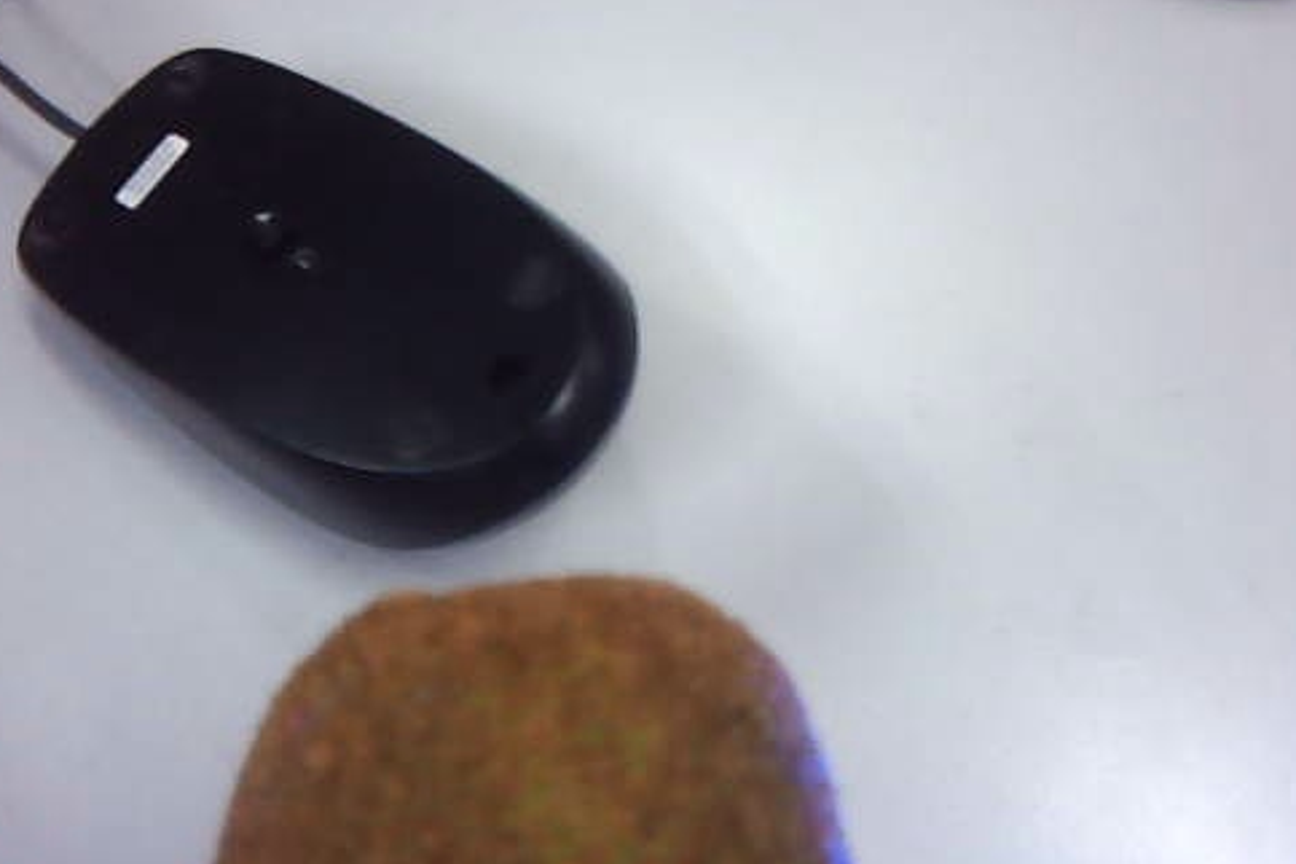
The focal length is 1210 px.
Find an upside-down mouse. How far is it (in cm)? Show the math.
Position in the image: (328, 291)
Endpoints: (236, 433), (442, 148)
Apparent size = sqrt((442 - 236)**2 + (433 - 148)**2) = 352 px
Physical size ~ 5.1 cm
Distance from the camera = focal length * physical size / apparent size = 1210 * 5.1 / 352 = 17.5 cm
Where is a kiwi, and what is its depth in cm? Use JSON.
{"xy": [554, 846], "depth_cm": 7.3}
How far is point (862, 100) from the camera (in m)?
0.228
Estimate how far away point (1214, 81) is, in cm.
22.5
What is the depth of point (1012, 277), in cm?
21.1
